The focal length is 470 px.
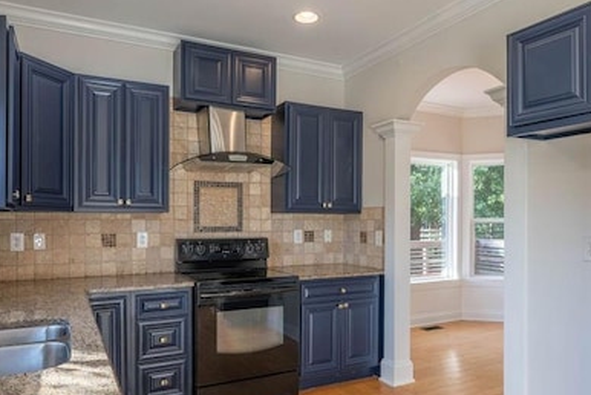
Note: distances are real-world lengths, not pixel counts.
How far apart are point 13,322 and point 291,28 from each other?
2661 millimetres

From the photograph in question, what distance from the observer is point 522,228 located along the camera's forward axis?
2.65 m

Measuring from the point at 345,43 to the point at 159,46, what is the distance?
4.69 ft

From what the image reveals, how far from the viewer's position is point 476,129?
607 centimetres

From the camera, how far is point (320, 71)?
4.39 m

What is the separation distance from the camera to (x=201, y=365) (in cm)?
303

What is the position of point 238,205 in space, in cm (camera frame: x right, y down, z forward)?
(-47, 8, 395)

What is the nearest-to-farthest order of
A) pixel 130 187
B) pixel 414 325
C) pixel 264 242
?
pixel 130 187, pixel 264 242, pixel 414 325

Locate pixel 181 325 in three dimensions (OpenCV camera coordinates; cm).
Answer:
(-75, 84, 305)

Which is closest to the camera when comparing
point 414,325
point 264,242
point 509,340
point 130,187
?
point 509,340

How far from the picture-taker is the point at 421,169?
5.98 metres

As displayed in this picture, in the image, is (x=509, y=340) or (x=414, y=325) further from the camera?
(x=414, y=325)

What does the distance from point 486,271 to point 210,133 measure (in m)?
4.12

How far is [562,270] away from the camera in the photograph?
2463mm

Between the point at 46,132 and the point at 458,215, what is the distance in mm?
4785

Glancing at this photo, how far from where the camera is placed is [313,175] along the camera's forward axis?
3.94 metres

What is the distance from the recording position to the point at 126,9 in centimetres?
330

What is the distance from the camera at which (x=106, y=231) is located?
11.4 ft

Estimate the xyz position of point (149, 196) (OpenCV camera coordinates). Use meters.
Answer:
(-1.02, 0.01, 3.34)

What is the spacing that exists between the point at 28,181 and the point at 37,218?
0.60m

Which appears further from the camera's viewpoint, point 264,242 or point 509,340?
point 264,242

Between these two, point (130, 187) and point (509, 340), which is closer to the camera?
point (509, 340)

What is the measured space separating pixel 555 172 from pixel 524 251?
463 mm
